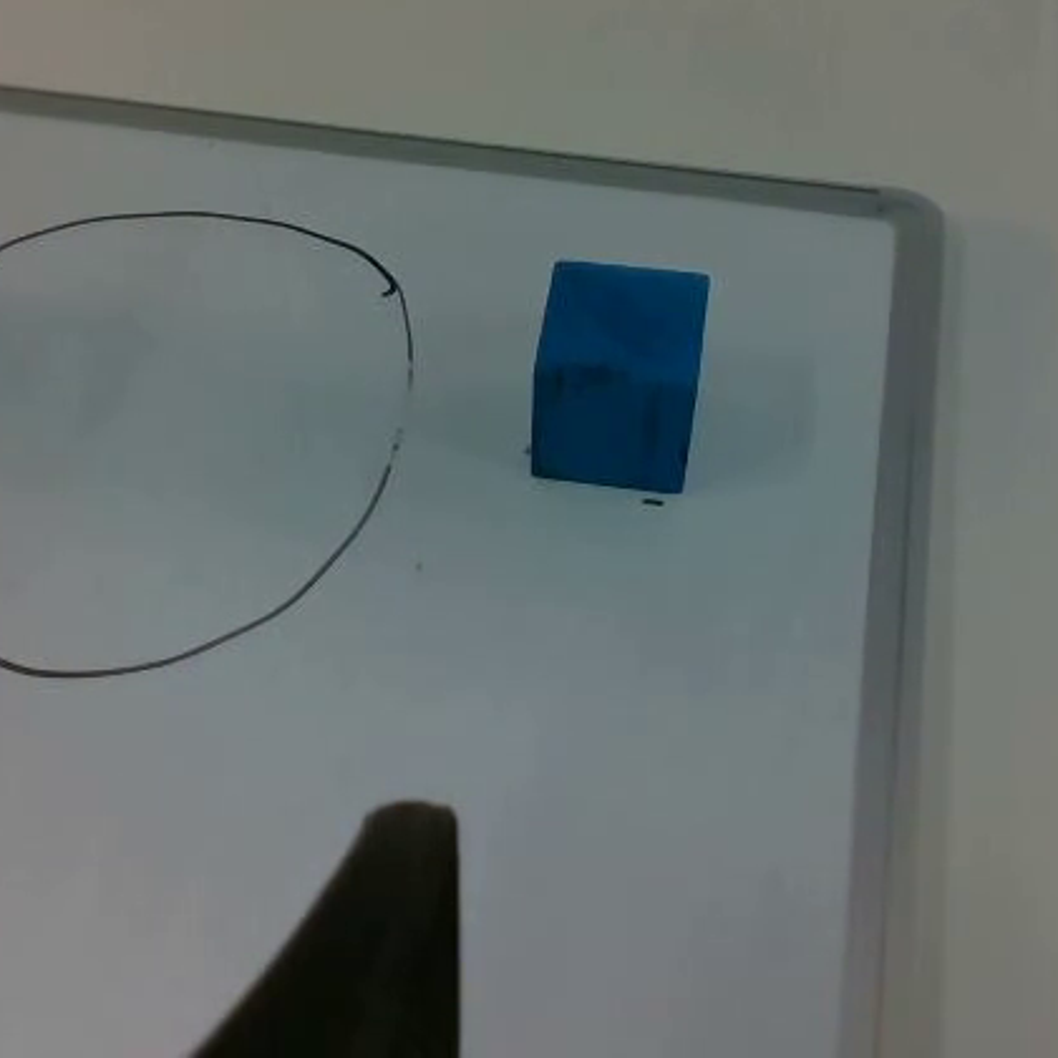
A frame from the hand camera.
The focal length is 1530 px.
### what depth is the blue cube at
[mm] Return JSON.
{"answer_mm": 458}

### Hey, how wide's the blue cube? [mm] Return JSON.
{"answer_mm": 48}

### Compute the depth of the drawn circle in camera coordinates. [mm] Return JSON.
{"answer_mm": 503}

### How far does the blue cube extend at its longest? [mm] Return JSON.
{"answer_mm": 67}

